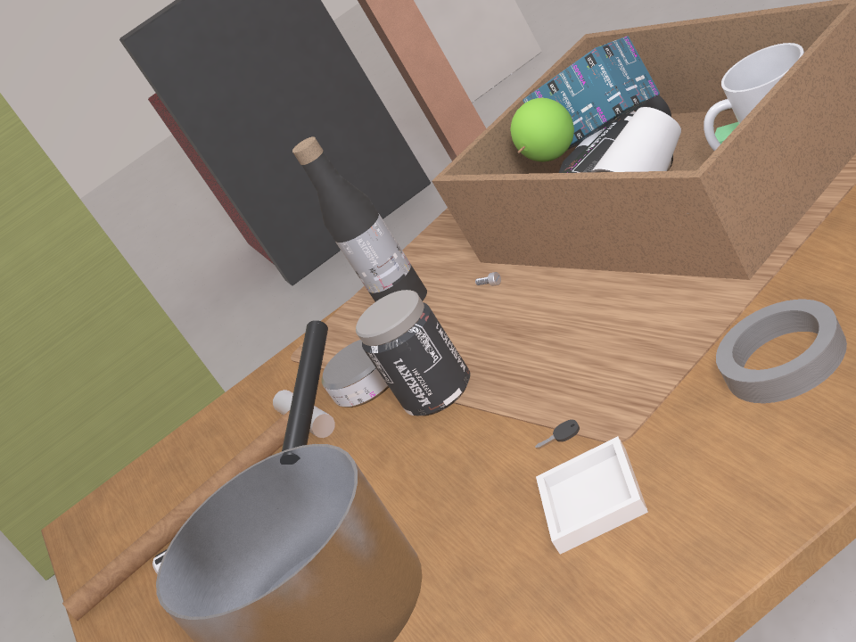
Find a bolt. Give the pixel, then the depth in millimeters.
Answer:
(489, 279), 1498 millimeters

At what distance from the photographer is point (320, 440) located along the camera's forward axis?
1.433 meters

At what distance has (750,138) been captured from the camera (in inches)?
48.81

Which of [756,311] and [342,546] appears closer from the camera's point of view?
[342,546]

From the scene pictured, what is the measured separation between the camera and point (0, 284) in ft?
9.396

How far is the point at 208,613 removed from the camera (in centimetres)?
118.5

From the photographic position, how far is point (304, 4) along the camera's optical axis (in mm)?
3536

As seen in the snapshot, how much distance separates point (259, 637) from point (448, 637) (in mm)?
152

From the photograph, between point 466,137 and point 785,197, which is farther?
point 466,137

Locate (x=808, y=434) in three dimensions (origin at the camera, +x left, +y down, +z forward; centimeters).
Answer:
(-29.8, 8.9, 104.4)

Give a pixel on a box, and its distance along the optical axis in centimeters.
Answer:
(600, 87), 146.6 centimeters

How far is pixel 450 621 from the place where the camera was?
1.085 m

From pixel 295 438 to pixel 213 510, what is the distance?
0.324 ft

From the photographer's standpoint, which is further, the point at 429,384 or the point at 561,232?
the point at 561,232

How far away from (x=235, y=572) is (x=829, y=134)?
71.2 cm

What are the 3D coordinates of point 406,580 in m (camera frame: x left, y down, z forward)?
(0.018, 0.218, 1.121)

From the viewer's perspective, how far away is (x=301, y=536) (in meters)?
1.248

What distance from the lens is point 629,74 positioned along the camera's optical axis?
57.98 inches

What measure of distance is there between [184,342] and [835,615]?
1.700 m
